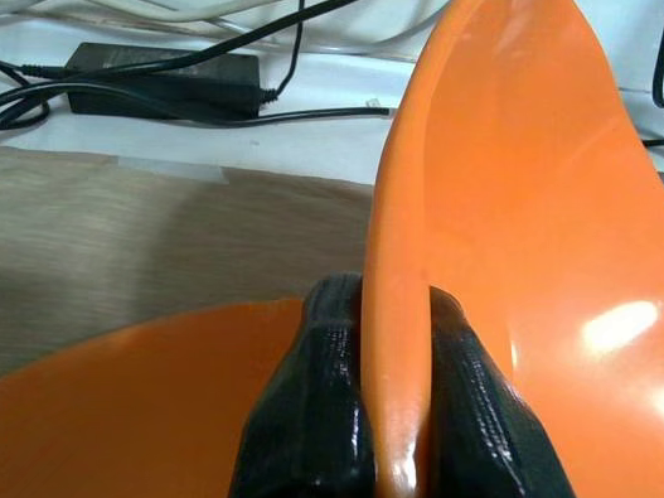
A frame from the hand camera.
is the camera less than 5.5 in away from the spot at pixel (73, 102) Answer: no
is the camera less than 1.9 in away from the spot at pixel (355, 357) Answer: no
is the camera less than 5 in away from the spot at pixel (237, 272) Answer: no
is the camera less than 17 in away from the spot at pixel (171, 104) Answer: yes
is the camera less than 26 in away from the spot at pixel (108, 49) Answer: yes
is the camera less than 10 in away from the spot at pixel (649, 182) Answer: yes
